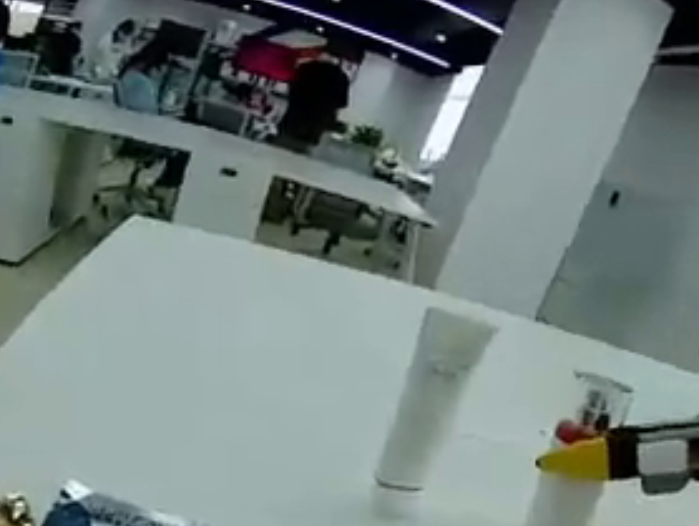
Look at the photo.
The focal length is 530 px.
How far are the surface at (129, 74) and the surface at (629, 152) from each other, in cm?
352.4 cm.
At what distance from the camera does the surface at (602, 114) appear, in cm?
265.9 cm.
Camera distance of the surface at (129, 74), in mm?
3181 mm.
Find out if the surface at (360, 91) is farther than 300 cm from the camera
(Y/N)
Y.
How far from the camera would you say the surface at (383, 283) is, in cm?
111.7 cm.
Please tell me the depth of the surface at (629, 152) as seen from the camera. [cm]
346.5 cm.
